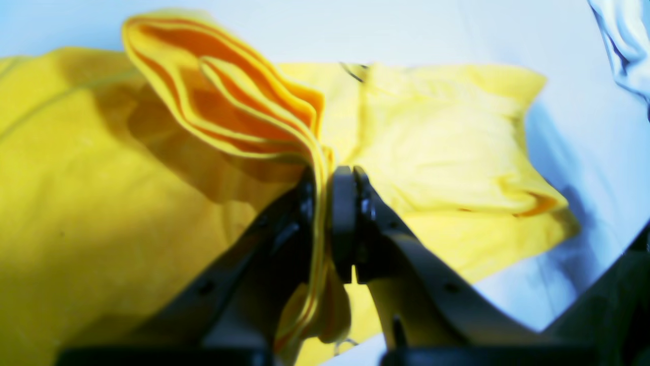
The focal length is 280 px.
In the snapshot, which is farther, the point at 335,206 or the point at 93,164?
the point at 93,164

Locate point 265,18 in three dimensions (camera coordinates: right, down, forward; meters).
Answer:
(-0.049, -0.126, 0.206)

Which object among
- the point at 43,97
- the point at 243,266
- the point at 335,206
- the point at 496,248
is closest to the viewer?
the point at 243,266

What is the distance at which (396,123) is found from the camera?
0.210 m

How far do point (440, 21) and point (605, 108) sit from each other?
0.238 metres

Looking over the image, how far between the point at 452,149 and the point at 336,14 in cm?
14.5

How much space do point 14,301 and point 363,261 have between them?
16.3 cm

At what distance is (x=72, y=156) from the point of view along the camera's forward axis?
136 mm

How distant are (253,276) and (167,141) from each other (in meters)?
0.118

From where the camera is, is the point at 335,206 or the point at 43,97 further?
the point at 43,97

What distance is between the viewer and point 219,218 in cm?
15.2

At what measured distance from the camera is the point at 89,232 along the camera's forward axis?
0.136 m

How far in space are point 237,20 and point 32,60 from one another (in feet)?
0.389

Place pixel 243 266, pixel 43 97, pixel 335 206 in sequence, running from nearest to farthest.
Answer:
pixel 243 266 < pixel 335 206 < pixel 43 97

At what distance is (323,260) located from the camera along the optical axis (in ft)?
0.322

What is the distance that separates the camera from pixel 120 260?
13.9 cm

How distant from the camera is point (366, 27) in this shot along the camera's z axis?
9.24 inches

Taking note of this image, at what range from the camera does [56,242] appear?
131mm

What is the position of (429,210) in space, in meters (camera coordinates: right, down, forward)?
(0.075, 0.018, 0.208)

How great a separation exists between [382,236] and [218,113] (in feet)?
0.281

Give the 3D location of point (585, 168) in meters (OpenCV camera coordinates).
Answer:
(0.277, -0.020, 0.296)

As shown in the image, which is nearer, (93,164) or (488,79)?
(93,164)

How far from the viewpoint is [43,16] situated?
15.3 cm
